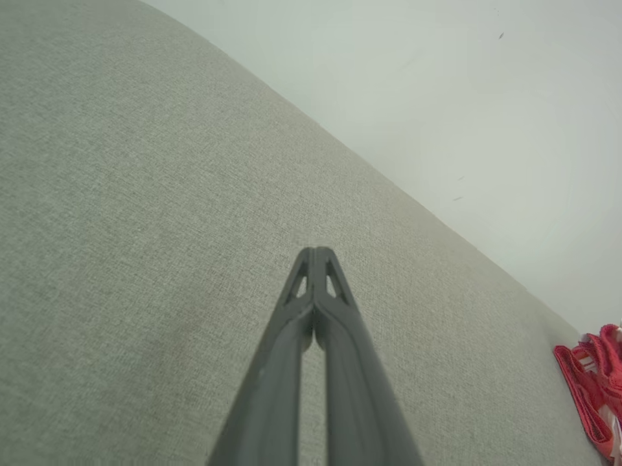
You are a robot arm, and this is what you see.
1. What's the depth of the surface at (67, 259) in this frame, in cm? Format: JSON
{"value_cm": 15}
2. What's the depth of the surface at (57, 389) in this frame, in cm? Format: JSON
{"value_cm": 12}
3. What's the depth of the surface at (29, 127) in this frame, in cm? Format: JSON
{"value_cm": 17}
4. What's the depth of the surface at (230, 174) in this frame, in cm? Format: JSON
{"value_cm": 23}
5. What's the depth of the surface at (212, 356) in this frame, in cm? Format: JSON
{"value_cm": 16}
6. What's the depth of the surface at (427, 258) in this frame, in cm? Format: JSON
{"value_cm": 34}
